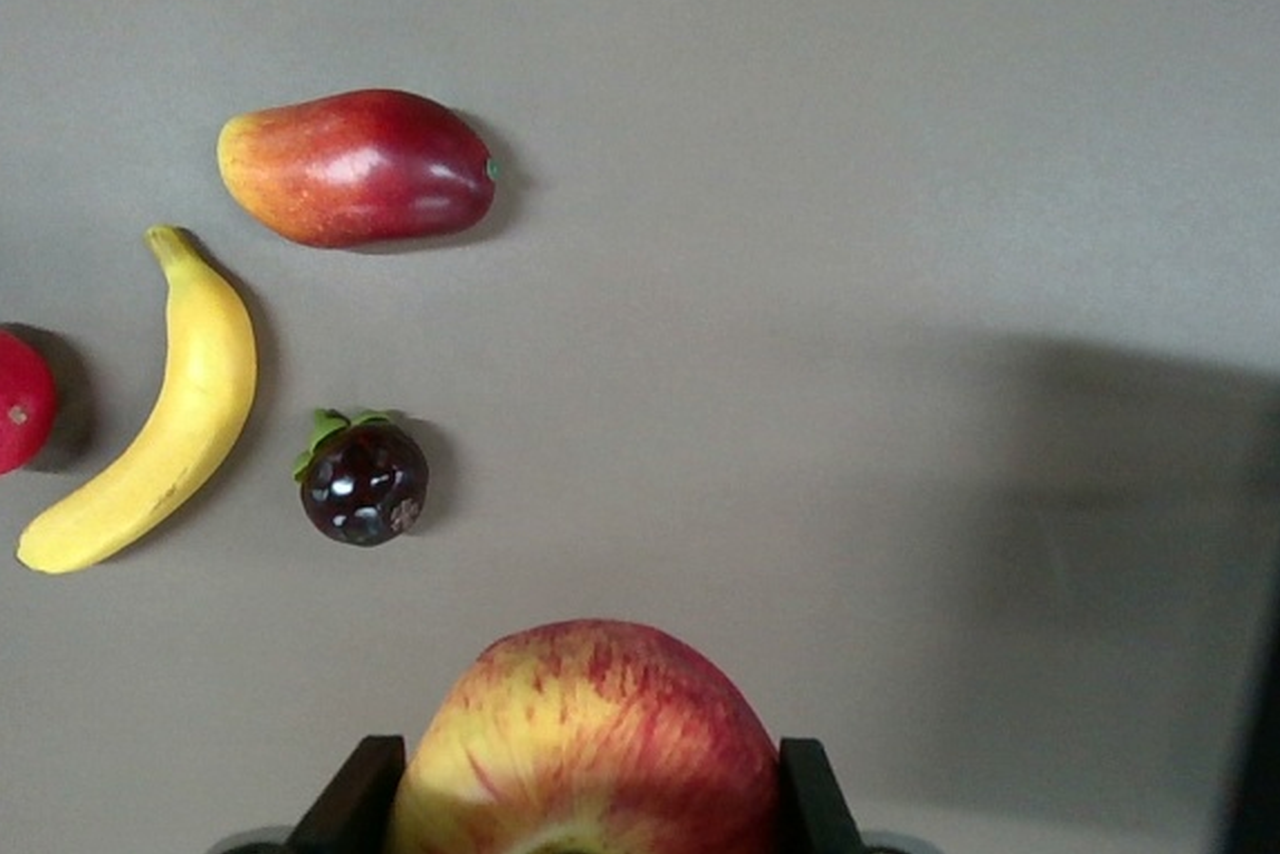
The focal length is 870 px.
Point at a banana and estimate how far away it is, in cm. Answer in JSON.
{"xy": [186, 437], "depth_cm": 41.1}
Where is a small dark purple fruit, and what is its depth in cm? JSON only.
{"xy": [360, 475], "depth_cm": 40.1}
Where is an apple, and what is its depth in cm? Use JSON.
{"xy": [579, 846], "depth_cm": 12.2}
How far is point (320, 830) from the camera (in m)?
0.122
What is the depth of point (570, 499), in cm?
44.9
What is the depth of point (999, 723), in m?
0.472
